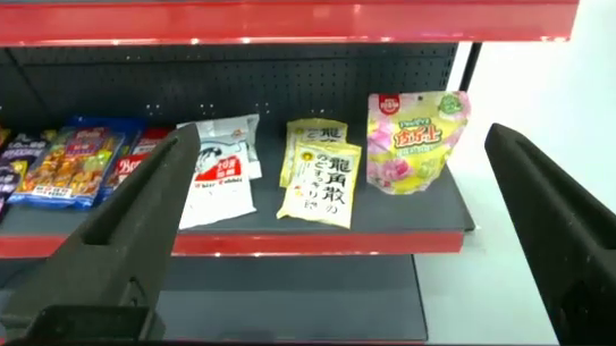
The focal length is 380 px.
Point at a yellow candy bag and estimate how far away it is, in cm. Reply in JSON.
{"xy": [418, 120], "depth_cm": 63.3}
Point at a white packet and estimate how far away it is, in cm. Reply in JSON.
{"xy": [218, 201], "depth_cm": 69.3}
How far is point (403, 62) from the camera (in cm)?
78.8
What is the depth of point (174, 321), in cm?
96.7
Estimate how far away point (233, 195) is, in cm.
69.8
